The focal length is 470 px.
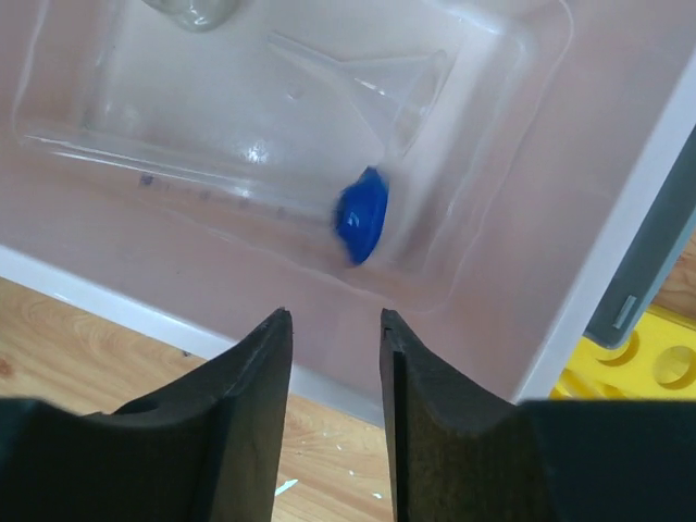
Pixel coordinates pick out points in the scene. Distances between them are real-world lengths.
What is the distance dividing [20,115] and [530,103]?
274mm

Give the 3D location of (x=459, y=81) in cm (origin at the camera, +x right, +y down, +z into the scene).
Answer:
(6.6, -10.7, 27.5)

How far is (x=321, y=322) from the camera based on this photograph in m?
0.20

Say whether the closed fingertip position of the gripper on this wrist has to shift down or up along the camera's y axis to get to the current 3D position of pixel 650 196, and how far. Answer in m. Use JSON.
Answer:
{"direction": "up", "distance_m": 0.039}

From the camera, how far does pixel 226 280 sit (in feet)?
0.67

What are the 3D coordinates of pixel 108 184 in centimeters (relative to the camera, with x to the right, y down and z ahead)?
(-13.5, -4.3, 26.4)

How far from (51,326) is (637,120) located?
352 millimetres

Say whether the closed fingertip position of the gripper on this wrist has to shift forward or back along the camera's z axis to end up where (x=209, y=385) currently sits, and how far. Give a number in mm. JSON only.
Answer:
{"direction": "back", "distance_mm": 64}

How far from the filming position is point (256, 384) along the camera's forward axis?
0.10 m

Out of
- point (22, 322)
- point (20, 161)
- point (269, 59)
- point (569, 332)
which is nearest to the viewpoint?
point (569, 332)

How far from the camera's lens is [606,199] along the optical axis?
0.15 meters

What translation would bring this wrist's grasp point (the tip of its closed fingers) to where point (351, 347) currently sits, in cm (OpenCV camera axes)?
(0.5, 1.7, 4.3)

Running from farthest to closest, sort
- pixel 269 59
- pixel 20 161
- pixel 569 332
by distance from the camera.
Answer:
pixel 269 59 → pixel 20 161 → pixel 569 332

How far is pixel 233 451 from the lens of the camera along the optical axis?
8.3cm

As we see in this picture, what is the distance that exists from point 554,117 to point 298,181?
14.7 centimetres

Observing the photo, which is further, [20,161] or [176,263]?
[20,161]

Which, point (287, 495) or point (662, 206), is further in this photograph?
point (287, 495)

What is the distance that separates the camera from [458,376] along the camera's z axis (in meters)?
0.09

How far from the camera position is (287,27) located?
0.27 metres

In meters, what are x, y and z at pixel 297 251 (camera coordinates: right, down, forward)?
(-0.031, -0.006, 0.287)

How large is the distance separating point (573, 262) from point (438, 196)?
137mm

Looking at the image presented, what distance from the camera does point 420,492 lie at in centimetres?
6.9

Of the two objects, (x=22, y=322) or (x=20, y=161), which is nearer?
(x=20, y=161)

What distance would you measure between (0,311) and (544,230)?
34.2 cm

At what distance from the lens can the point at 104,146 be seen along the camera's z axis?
0.944 feet

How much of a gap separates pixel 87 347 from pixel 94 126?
0.15 m

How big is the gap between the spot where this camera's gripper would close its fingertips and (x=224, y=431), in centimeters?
7.4
